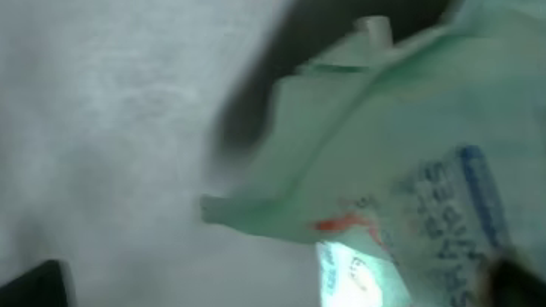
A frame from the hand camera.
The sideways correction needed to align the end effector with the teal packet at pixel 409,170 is 2.4 centimetres right.
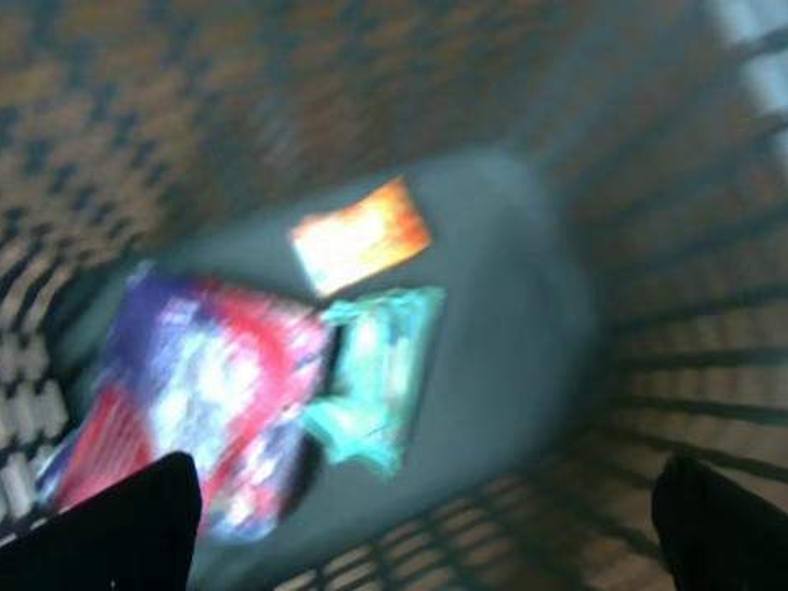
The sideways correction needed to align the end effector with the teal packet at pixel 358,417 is 4.5 centimetres left.
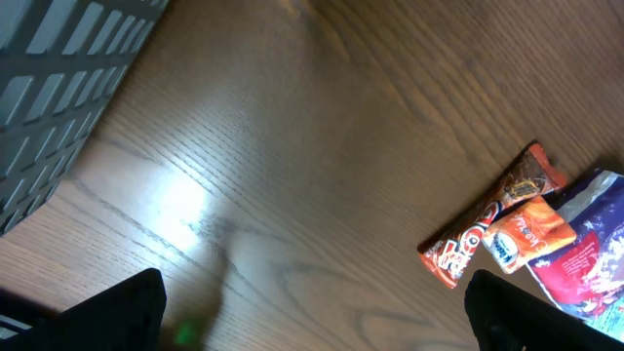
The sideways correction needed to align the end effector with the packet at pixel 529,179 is 22.2 centimetres right.
